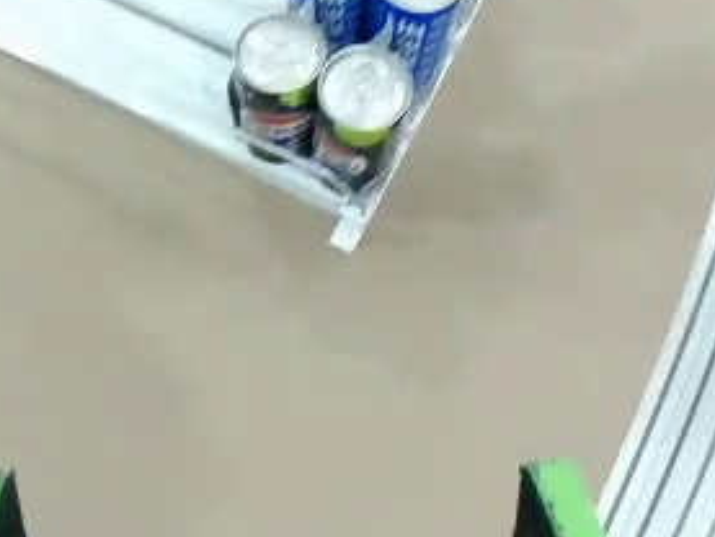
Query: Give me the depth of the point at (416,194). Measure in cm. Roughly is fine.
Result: About 63cm
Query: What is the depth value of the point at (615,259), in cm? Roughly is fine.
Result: About 62cm
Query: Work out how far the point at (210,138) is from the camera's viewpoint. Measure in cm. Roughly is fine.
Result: About 62cm
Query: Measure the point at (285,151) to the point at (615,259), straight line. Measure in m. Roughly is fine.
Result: About 0.24m
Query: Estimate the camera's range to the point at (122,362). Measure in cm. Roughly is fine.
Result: About 58cm
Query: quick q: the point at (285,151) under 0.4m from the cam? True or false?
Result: False
